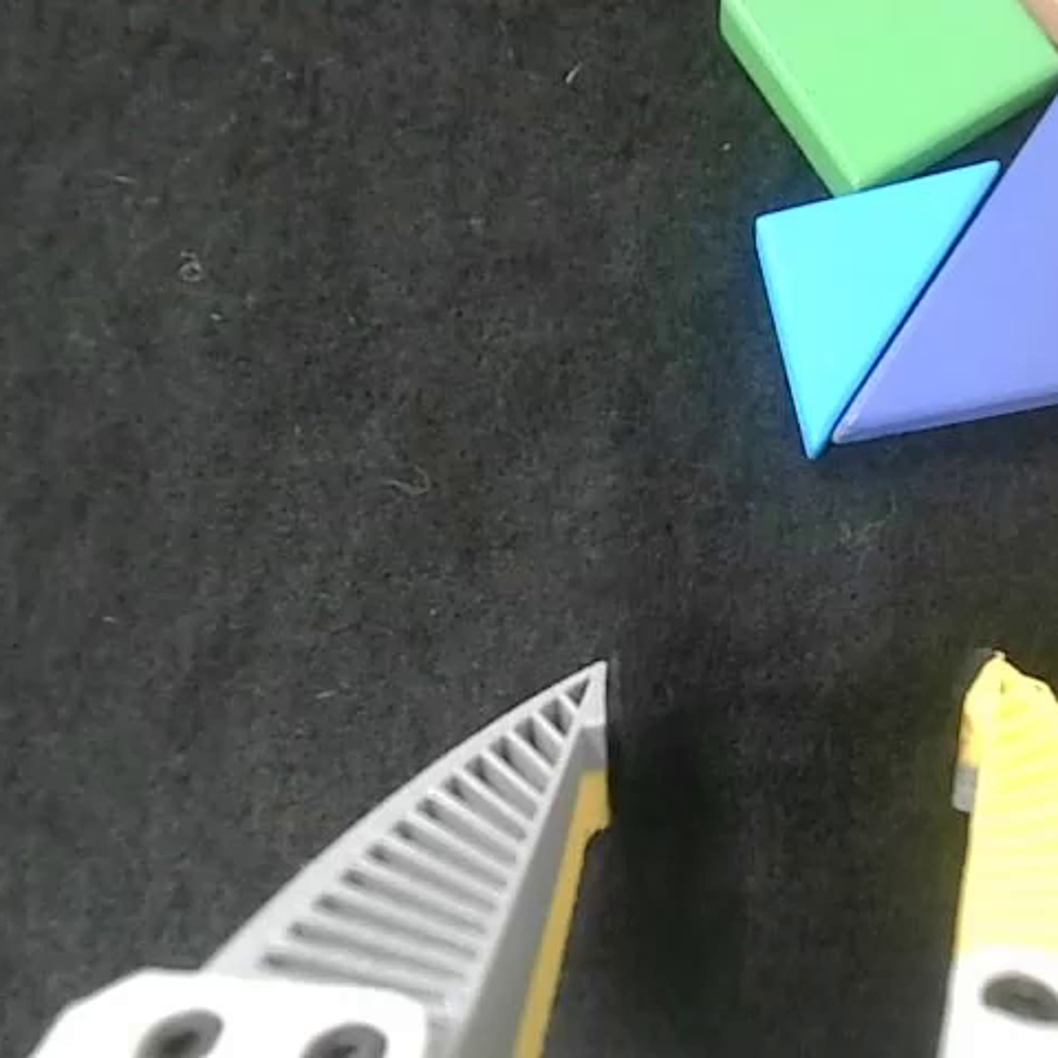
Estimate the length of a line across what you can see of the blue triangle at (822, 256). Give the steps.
Physical size ≈ 2.4 cm
Endpoints: (759, 216), (907, 311)
Size in pixels = √((907 − 759)² + (311 − 216)²) = 176 px
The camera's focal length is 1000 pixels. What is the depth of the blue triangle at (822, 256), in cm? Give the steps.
Depth = focal length × physical size / size in pixels = 1000 × 2.4 / 176 = 13.6 cm
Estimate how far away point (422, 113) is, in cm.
15.0
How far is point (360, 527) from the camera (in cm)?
14.4
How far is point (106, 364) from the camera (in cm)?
14.8
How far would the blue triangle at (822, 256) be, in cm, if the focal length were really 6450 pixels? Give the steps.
Depth = focal length × physical size / size in pixels = 6450 × 2.4 / 176 = 88.0 cm
